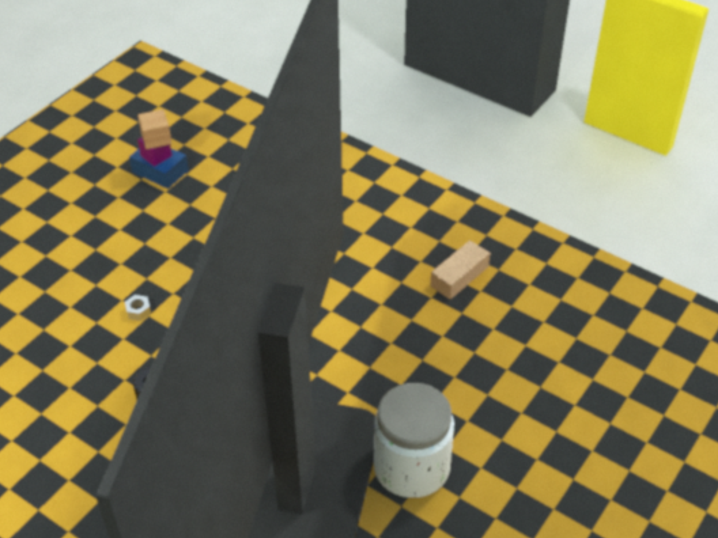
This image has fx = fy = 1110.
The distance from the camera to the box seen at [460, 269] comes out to 4.2ft.
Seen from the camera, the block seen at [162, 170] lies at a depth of 4.6ft.
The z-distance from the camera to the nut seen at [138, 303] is 4.2ft.
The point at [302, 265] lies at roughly 3.4ft from the camera.
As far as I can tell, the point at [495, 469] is 3.7ft from the camera.
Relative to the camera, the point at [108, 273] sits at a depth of 4.3ft.
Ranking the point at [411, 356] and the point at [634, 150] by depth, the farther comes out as the point at [634, 150].
